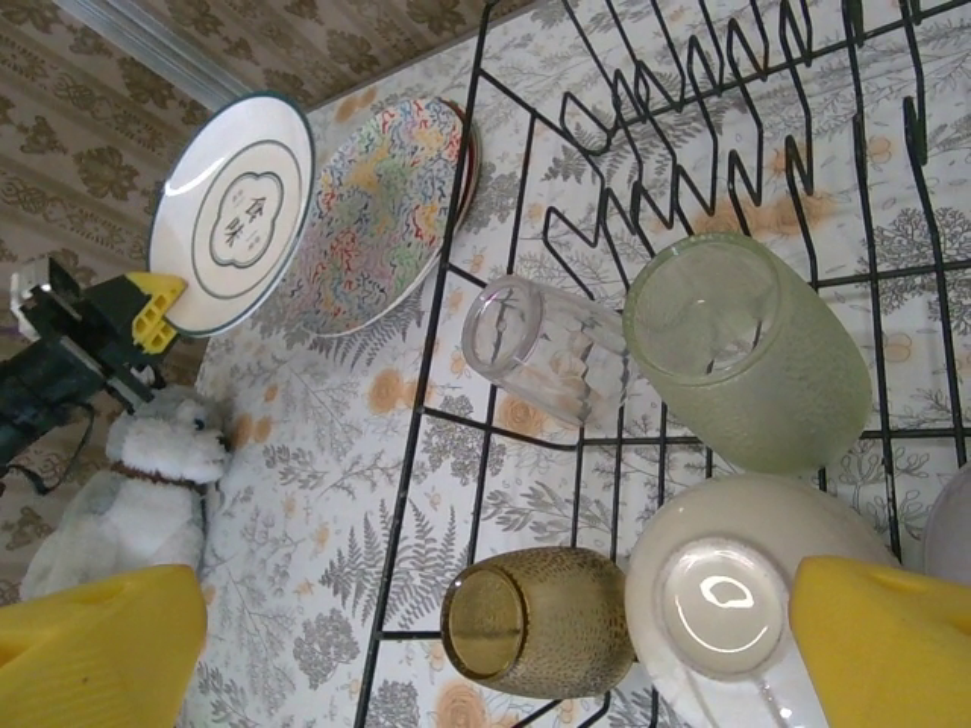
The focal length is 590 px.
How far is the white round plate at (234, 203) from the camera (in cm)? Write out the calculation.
Real span ~ 19.6 cm
Opposite edges: (194, 336), (267, 93)
Span in the image = sqrt((267 - 194)**2 + (336 - 93)**2) = 254 px
Distance = focal length * real span / span in the image = 590 * 19.6 / 254 = 45.5 cm
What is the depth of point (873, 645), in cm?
7.5
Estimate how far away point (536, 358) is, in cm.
29.8
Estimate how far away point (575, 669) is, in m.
0.258
